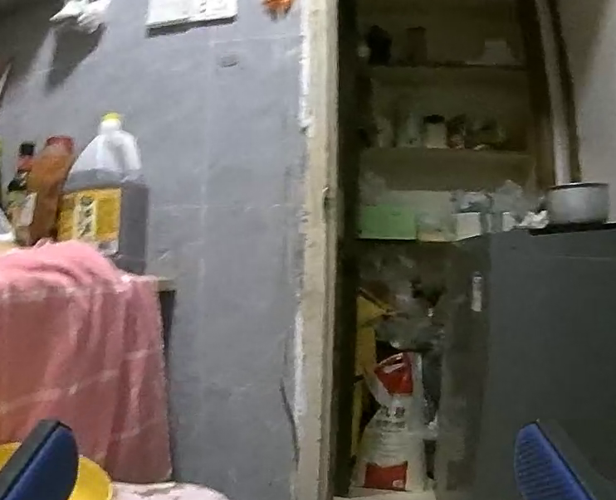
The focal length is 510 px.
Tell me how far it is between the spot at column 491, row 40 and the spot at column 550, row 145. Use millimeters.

547

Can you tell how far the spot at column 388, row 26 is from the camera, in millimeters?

2113

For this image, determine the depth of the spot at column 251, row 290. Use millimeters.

809

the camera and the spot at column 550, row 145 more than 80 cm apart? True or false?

true

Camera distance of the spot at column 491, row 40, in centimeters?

202.7

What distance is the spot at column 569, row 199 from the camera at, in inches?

49.0

